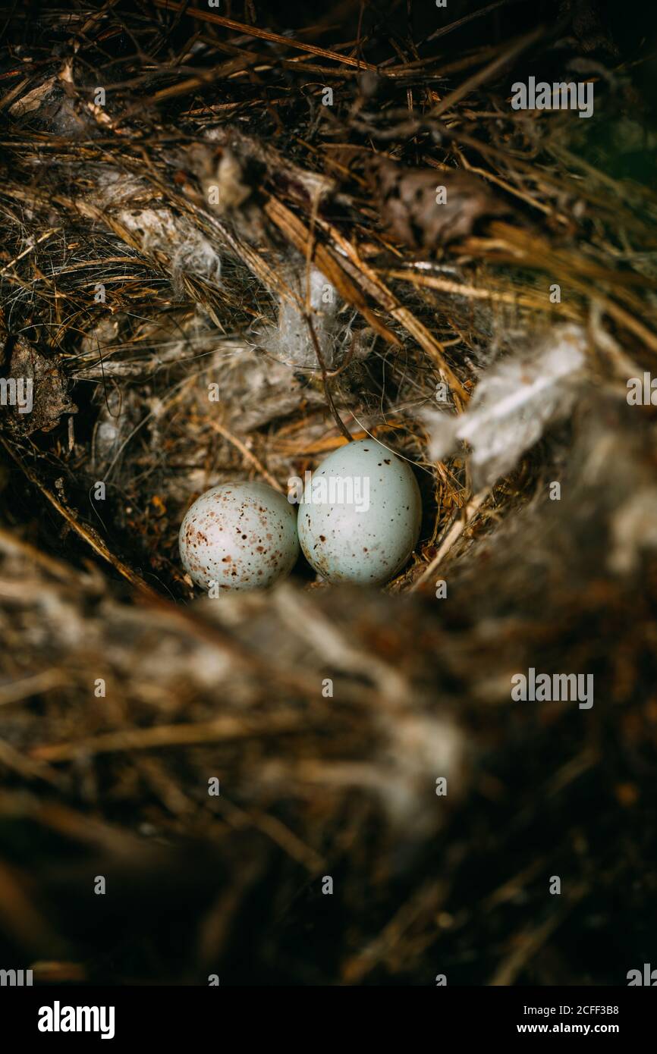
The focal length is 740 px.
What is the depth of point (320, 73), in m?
0.089
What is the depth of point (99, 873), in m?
0.060
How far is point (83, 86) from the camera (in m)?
0.092
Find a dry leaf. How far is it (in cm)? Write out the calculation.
Pixel: (432, 203)
Edge pixels: (378, 196), (507, 211)
Apparent size = √((507 − 378)² + (211 − 196)²) = 130 px
True size ≈ 1.4 cm
Depth = focal length × true size ÷ apparent size = 740 × 1.4 ÷ 130 = 8.0 cm
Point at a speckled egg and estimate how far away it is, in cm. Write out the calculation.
Pixel: (359, 515)
Edge pixels: (346, 581), (375, 440)
Apparent size = √((375 − 346)² + (581 − 440)²) = 144 px
True size ≈ 1.9 cm
Depth = focal length × true size ÷ apparent size = 740 × 1.9 ÷ 144 = 9.8 cm
